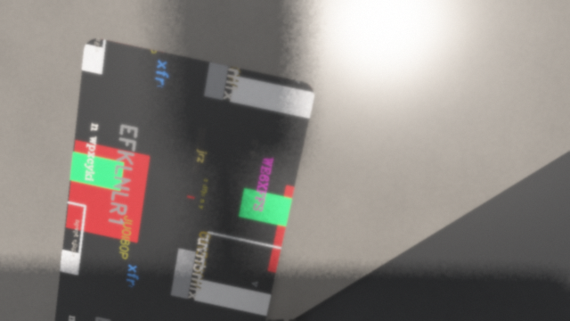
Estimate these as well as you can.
how far away is the card near <177, 187> from the camera in this shot
Answer in inches. Answer: 4.7
how far away is the spot at <374, 102> from the camera in this shot
Answer in inches. Answer: 4.5
how far away is the spot at <229, 292> from the camera in this shot
Answer in inches. Answer: 4.9
how far away is the spot at <166, 125> from the camera in this shot
Answer in inches. Answer: 4.6
how far away is the spot at <39, 132> from the camera in this shot
Answer in inches. Answer: 4.7
how far away is the spot at <500, 26> from the camera in this shot
Answer in inches. Answer: 4.3
Kindly provide the distance between the spot at <500, 26> and the card near <177, 187>. Answer in inches. Answer: 3.2
